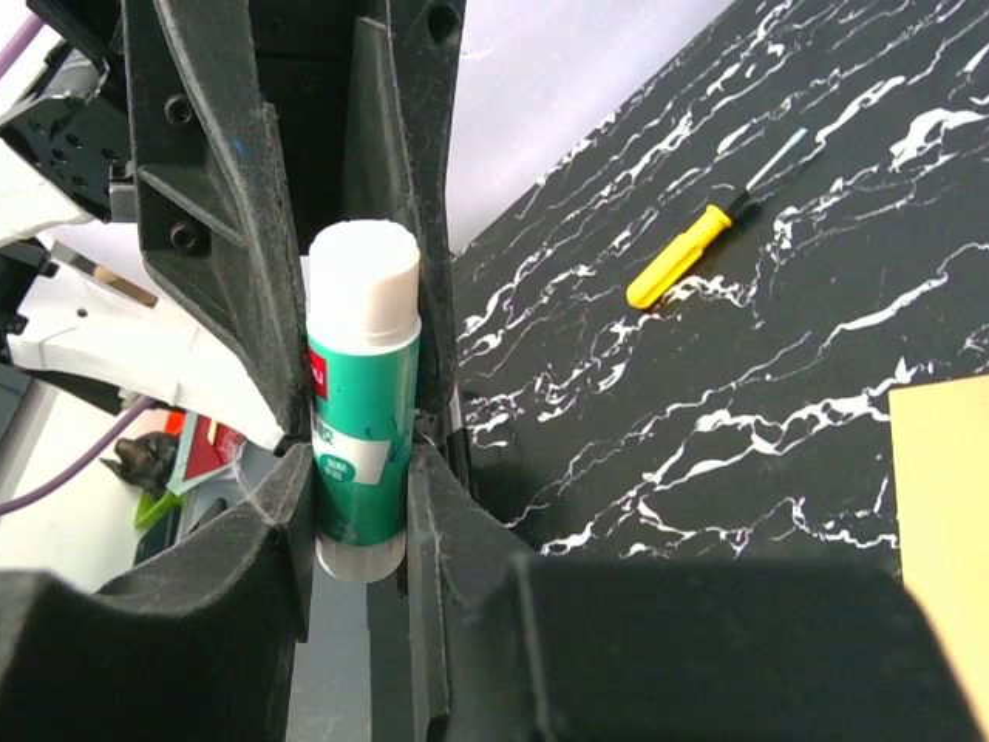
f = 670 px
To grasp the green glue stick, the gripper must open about 1.7 centimetres.
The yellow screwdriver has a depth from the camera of 44.9 centimetres.
